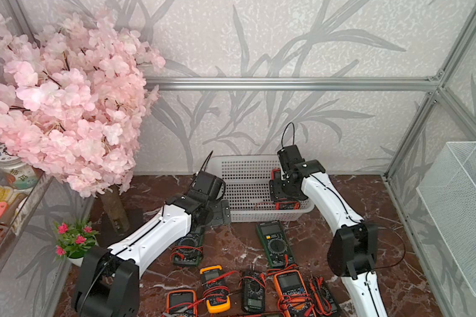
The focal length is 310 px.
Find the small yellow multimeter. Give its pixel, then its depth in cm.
(219, 301), 85.7 cm
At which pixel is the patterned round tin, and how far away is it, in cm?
(26, 177), 73.7 cm
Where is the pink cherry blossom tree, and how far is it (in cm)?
(69, 98), 53.3 cm
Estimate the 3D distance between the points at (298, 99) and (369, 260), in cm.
58.4
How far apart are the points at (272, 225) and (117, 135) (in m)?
0.623
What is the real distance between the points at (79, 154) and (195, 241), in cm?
47.8
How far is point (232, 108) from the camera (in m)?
1.061
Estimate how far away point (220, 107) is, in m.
1.052
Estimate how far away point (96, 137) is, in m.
0.571
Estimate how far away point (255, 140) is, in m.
1.160
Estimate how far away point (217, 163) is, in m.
1.135
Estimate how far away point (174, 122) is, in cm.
109.5
